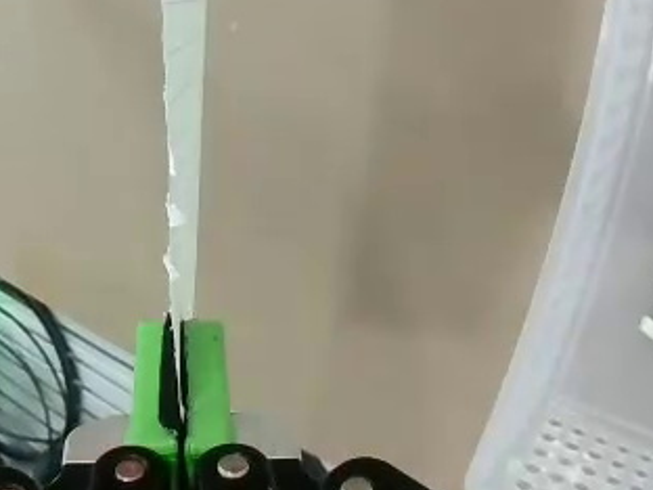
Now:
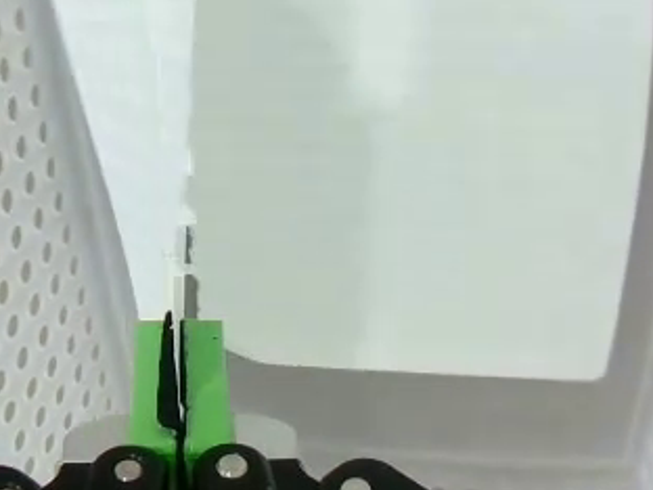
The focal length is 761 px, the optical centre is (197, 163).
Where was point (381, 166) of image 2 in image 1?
out of view
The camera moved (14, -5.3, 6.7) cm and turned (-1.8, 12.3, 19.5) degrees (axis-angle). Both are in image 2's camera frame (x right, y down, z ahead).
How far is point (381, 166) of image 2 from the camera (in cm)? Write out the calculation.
Same point in image 1: out of view, so can't triangulate
Estimated depth ≈ 21.0 cm
